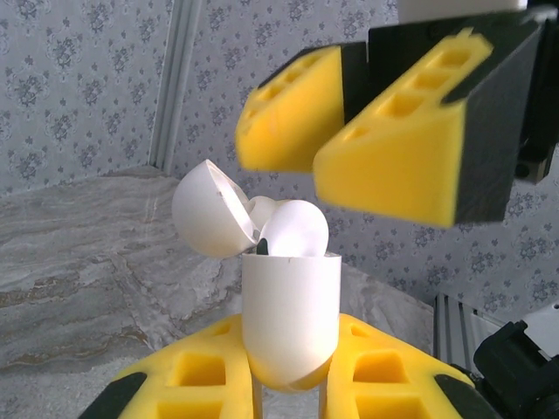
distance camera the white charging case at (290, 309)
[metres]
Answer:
0.065m
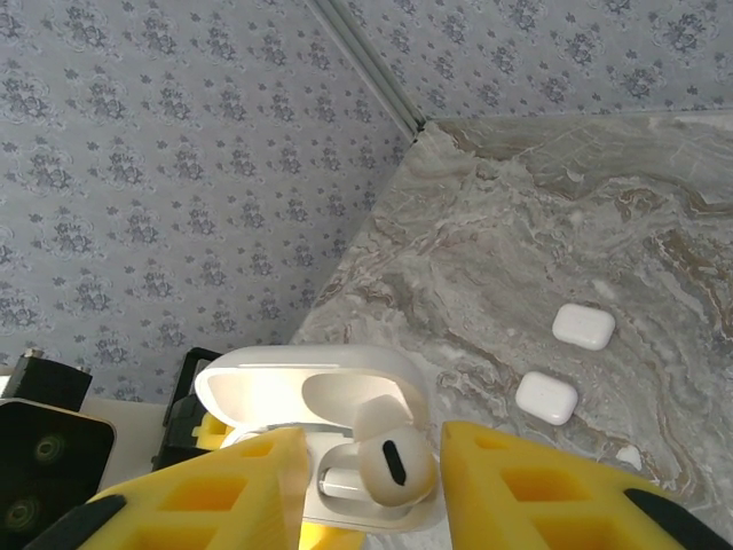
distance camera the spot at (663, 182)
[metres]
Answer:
0.523m
